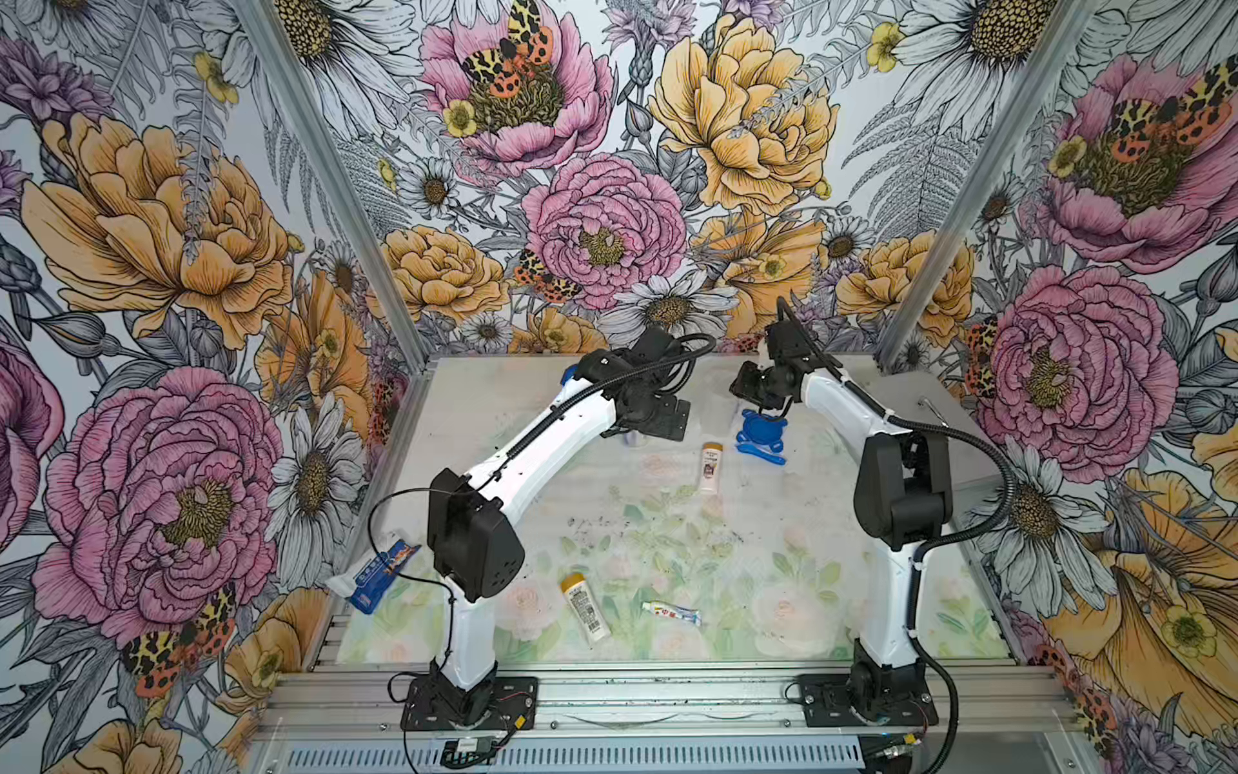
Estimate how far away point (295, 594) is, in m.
0.819
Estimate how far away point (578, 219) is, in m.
0.992
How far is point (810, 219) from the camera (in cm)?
99.5
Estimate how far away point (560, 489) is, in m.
0.997
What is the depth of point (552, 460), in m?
0.536
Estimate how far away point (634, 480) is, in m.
1.016
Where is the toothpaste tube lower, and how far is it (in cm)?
(672, 611), 83.3 cm
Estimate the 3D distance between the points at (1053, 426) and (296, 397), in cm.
123.9
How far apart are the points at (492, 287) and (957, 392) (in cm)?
102.3
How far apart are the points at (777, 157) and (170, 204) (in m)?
0.904
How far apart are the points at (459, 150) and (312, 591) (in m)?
0.827
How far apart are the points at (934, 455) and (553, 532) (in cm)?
65.7
